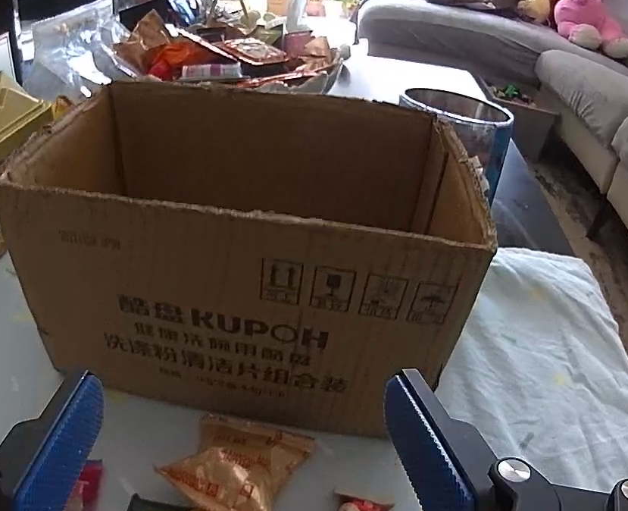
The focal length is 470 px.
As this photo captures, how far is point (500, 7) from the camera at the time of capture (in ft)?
6.06

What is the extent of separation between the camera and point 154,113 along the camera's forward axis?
303 mm

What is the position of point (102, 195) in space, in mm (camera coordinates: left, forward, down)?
(87, 178, -25)

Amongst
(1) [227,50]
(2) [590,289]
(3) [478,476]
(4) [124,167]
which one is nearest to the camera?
(3) [478,476]

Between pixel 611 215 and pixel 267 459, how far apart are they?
138.0cm

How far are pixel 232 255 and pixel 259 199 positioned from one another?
0.515ft

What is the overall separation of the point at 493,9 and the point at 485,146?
197.3cm

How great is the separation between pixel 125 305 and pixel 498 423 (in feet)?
0.81

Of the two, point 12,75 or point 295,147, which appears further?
point 12,75

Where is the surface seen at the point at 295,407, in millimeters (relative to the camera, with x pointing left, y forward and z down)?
(9, 254, 86)

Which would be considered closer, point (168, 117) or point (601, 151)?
point (168, 117)

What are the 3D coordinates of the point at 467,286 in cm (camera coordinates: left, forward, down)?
(-6.4, 18.7, 1.3)

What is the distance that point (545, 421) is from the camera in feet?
0.94

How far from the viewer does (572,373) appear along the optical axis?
1.064 ft

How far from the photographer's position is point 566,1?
6.033 feet

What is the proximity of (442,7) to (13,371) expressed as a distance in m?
1.98

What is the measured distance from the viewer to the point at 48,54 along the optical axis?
45.3 cm

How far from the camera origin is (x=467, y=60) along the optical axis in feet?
5.57

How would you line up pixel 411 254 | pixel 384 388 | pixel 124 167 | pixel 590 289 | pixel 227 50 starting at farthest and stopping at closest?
pixel 227 50 > pixel 590 289 > pixel 124 167 > pixel 384 388 > pixel 411 254

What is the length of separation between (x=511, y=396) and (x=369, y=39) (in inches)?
70.16

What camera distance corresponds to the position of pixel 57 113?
1.449 feet

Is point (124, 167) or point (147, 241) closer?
point (147, 241)

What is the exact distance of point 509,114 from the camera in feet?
1.16
